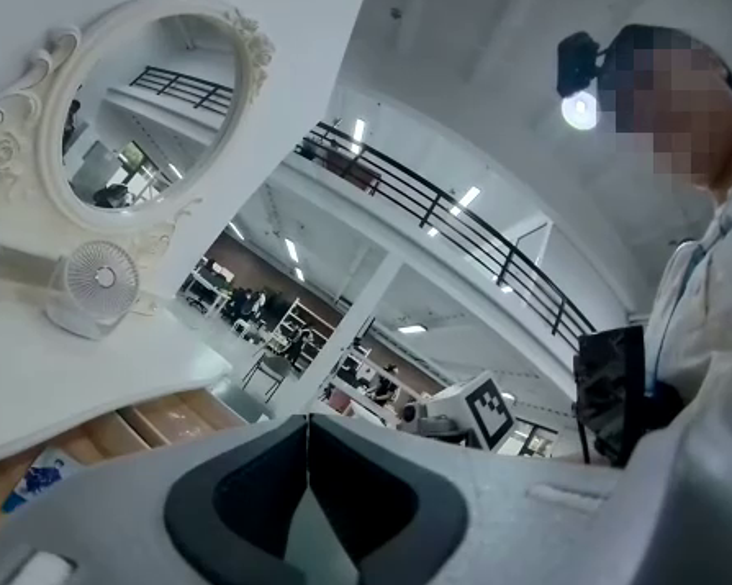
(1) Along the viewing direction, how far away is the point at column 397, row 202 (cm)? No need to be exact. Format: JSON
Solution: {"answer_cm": 332}
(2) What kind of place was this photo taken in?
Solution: A large indoor workspace with an upper level
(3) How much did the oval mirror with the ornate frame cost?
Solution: The photo can't show what the mirror cost.
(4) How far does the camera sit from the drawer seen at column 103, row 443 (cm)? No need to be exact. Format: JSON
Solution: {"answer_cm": 24}
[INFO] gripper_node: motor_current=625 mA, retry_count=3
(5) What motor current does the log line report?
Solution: 625 mA
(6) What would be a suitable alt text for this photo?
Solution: A tilted wide-angle view from a gripper beside a white vanity in a large, bright workspace.
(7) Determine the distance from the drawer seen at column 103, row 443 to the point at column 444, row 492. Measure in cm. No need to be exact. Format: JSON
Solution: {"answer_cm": 55}
